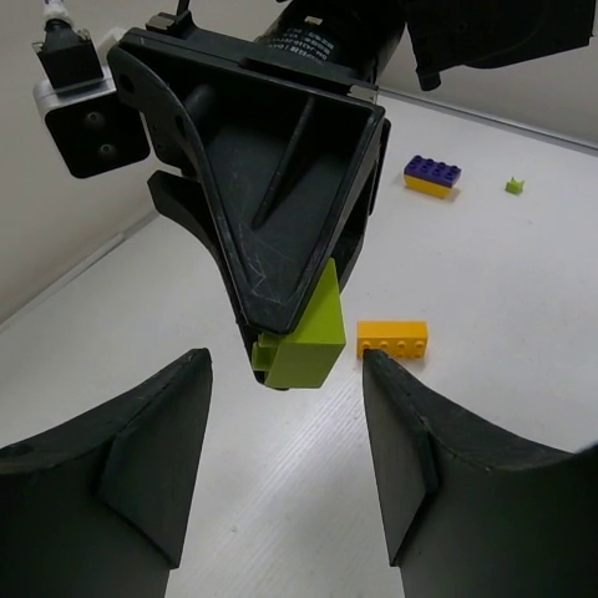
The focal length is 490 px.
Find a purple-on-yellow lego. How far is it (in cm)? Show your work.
Position in the image: (432, 176)
Edge pixels: (404, 170), (455, 184)
Span in the image = √((455 - 404)² + (184 - 170)²) = 53 px
Actual span ≈ 6.6 cm
Distance = focal length × actual span / span in the image = 490 × 6.6 / 53 = 61.0 cm
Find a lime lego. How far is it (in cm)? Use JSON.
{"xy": [305, 336], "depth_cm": 14.2}
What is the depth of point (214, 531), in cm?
36.9
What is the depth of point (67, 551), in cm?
6.3
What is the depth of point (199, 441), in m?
0.14
